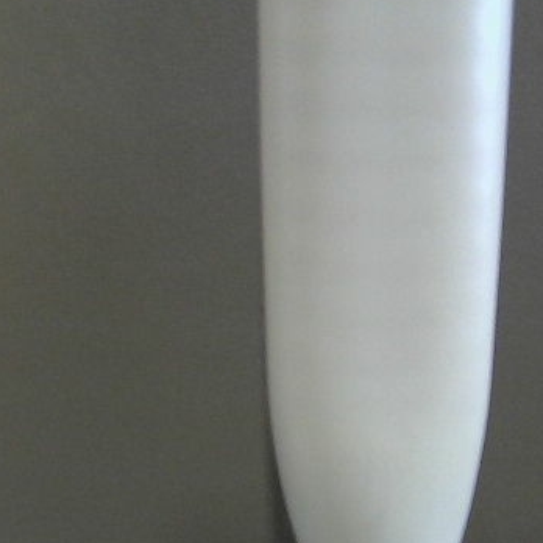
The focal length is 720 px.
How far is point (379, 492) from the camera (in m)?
0.115
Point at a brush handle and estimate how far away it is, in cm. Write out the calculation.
Pixel: (387, 69)
Opposite edges: (269, 351), (490, 351)
Apparent span = 490 - 269 = 221 px
Physical span ≈ 3.6 cm
Distance from the camera = focal length × physical span / apparent span = 720 × 3.6 / 221 = 11.7 cm
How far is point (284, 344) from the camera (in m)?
0.118
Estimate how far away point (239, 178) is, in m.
0.231
